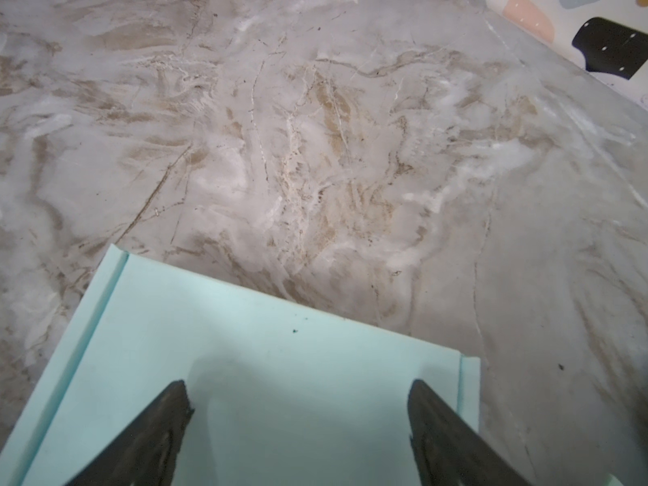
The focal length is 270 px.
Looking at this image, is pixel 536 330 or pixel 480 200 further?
pixel 480 200

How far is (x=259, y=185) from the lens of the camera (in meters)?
0.175

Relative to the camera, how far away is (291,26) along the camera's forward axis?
22.7 centimetres

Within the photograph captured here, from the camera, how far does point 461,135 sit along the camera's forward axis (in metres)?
0.211

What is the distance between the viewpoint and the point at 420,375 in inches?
4.29

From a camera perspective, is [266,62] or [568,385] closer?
[568,385]

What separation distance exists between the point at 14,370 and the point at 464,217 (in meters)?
0.264

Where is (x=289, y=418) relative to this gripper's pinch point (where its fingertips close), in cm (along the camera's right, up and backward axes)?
(-0.2, -1.0, -0.4)

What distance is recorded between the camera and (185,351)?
0.326 ft

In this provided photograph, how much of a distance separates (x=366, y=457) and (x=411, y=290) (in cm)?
8.9

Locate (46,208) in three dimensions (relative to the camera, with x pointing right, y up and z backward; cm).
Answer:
(-16.8, 1.9, -14.9)

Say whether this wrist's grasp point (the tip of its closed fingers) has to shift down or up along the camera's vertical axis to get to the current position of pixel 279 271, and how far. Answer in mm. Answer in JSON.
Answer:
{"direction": "up", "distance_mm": 34}

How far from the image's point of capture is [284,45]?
21.8 centimetres

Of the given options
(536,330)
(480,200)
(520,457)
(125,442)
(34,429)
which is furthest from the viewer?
(480,200)

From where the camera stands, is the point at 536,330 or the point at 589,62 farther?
the point at 589,62

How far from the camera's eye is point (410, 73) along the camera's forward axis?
0.740 feet

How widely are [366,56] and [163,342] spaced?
239 mm

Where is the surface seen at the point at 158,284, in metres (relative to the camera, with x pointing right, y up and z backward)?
(-0.068, -0.016, -0.106)

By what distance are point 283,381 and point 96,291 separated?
3.22 inches

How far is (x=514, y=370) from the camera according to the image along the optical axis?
6.31 inches

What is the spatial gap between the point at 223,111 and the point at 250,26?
0.087 m

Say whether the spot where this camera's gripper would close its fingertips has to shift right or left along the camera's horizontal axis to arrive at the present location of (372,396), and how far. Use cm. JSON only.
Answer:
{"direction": "right", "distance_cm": 2.8}

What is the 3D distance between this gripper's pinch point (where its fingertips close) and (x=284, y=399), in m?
0.008

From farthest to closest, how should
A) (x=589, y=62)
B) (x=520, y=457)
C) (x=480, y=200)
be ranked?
(x=589, y=62) → (x=480, y=200) → (x=520, y=457)

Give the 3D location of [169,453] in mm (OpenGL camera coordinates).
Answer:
(-47, -60, -79)

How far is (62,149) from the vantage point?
0.534 feet

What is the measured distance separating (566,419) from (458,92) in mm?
208
